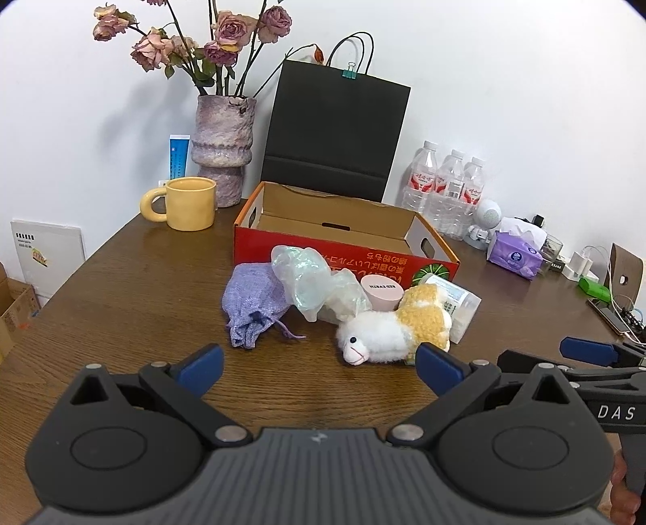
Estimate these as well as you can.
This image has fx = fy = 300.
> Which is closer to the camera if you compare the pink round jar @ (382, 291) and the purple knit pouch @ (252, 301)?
The purple knit pouch.
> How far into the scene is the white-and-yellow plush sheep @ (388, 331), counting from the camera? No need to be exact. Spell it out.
Twenty-nine centimetres.
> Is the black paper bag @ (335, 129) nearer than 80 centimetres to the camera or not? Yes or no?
Yes.
